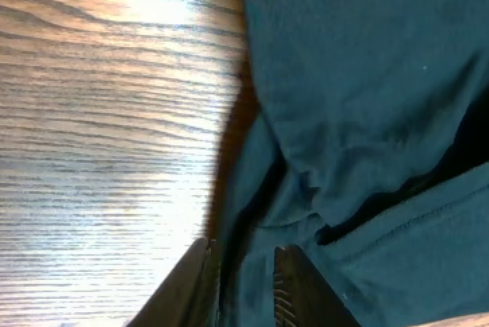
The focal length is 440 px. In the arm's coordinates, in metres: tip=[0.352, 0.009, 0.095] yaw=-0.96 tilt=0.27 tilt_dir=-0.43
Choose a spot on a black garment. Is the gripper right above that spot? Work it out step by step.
Black garment: at (458, 164)
Where the gripper would land: (192, 109)
Offset right in the picture ≈ 0.130 m
Offset up in the picture ≈ -0.034 m
Picture right, in the arm's axes = (cos(yaw), sin(yaw)) = (cos(-0.96), sin(-0.96)) = (0.574, -0.819)
Picture up, in the arm's axes = (-sin(yaw), cos(yaw)) = (0.819, 0.574)
Move = offset right × picture right + offset up × picture up = 0.130 × (0.574, -0.819) + (-0.034) × (0.819, 0.574) = (0.047, -0.126) m
Target = tip + move = (0.352, 0.009) + (0.047, -0.126) = (0.399, -0.117) m
Distance to move = √(0.047² + (-0.126)²) = 0.134 m
Lined up (within 0.02 m)? 0.134 ≥ 0.02, so no
